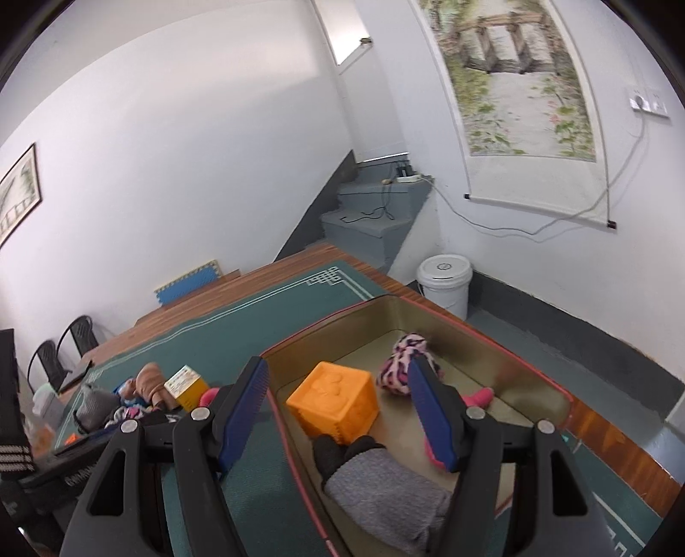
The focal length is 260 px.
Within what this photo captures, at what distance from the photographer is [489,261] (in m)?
1.210

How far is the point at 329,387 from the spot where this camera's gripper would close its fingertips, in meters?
0.086

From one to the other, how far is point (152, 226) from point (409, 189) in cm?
182.5

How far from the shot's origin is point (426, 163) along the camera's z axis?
1.331 m

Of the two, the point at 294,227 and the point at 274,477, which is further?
the point at 294,227

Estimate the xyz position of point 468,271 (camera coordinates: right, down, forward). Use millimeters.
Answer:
(692, -112, 1267)

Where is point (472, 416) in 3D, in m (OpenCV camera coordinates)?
(0.044, 0.040, 0.071)

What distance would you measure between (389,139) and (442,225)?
72.9 cm

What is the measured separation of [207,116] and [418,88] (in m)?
1.494

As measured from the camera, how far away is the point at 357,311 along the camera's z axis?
0.303 meters

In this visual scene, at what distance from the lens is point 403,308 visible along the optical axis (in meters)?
0.296

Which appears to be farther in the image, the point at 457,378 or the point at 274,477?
the point at 457,378

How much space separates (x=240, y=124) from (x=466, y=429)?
85.55 inches

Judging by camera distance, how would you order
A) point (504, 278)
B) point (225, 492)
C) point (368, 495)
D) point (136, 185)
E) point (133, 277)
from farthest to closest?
point (133, 277) → point (136, 185) → point (504, 278) → point (225, 492) → point (368, 495)

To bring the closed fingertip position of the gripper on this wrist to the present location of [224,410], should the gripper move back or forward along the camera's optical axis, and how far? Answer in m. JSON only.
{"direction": "back", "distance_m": 0.053}

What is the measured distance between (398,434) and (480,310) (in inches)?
57.81

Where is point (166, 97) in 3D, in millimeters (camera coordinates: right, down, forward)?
(-1299, -1485, 1256)

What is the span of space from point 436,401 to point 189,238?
2094mm

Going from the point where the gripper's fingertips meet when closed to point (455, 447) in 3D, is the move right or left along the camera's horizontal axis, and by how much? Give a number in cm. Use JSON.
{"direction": "right", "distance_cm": 3.4}

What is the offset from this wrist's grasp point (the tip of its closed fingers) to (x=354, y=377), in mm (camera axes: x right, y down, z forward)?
(13, 32, 77)

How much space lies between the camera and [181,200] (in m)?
1.635

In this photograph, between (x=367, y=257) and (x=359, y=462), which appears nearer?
(x=359, y=462)

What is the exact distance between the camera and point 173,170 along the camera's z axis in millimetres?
1521

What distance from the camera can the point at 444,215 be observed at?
1.399m

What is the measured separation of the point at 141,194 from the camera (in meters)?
1.463

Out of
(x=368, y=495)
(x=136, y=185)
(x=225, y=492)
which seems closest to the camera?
(x=368, y=495)

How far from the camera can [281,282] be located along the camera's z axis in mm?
599
